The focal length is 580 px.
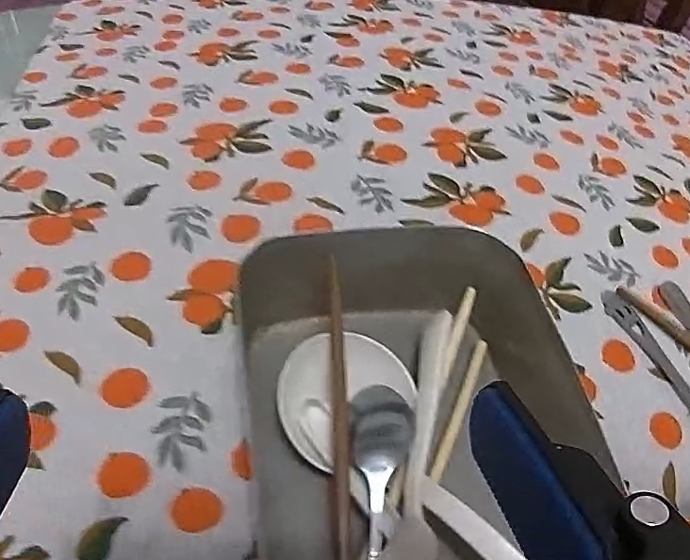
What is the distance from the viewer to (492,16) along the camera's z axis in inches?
24.18

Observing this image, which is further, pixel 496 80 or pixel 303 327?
pixel 496 80

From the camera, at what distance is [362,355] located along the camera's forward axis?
0.233m

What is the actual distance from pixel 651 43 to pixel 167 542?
773 millimetres

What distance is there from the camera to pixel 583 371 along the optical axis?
0.275 meters

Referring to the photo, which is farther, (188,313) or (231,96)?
(231,96)

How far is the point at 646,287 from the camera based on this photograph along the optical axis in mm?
324

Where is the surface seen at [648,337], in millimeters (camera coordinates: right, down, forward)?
(172, 34, 294)

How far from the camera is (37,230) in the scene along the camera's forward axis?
0.292m

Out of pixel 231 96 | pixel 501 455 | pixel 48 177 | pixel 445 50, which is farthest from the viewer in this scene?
pixel 445 50

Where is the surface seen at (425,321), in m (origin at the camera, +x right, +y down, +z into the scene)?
(0.039, 0.020, 0.278)

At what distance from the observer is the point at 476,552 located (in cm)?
19.3

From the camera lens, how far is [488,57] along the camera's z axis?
1.725ft

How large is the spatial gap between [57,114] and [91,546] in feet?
1.050

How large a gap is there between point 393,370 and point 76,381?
0.138 meters

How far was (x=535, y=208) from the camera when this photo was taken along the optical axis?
36.2 cm

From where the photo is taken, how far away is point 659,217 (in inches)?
14.79

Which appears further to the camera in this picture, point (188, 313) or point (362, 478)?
point (188, 313)

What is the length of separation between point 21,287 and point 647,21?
99.7 cm

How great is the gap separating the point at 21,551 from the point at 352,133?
1.070 ft

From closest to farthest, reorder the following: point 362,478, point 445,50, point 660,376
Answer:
point 362,478, point 660,376, point 445,50

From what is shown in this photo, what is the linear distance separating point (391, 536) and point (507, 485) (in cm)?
10.3

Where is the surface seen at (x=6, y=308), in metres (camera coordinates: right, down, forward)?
(-0.168, 0.017, 0.255)
